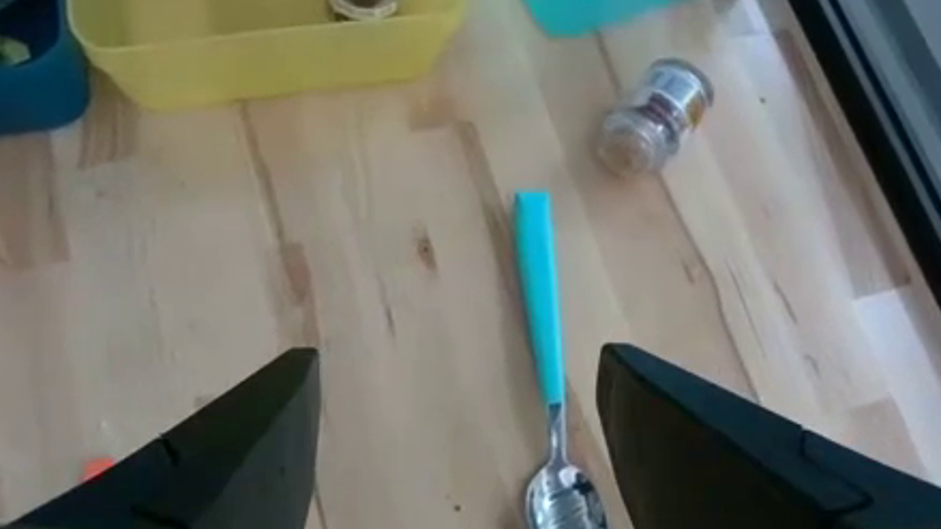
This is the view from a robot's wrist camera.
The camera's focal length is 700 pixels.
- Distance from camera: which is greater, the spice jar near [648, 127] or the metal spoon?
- The spice jar
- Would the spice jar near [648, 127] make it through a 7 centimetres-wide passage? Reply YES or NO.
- YES
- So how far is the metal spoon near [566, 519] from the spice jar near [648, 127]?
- Approximately 19.9 centimetres
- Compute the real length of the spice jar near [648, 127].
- Approximately 6.9 centimetres
